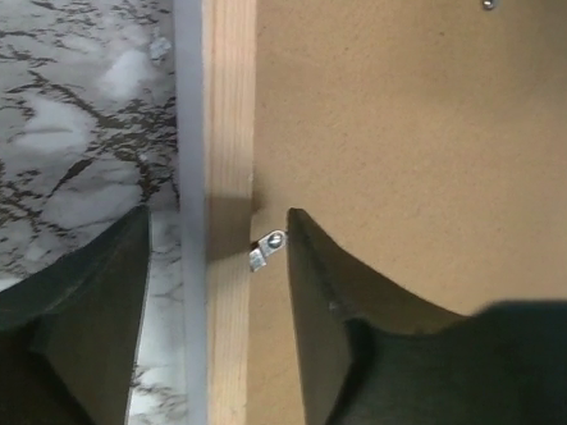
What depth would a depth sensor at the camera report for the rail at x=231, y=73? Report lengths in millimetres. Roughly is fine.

126

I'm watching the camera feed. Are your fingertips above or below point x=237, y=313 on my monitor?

above

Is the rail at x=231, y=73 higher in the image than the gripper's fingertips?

yes

